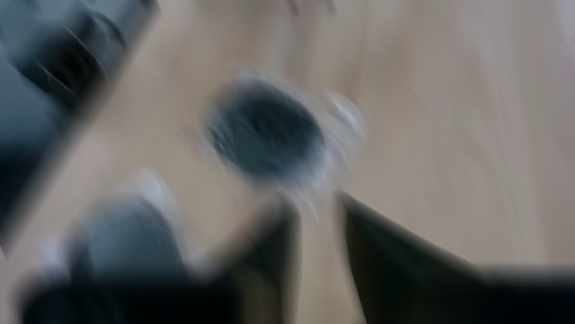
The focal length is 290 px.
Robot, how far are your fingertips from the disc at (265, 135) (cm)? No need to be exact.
About 14 centimeters

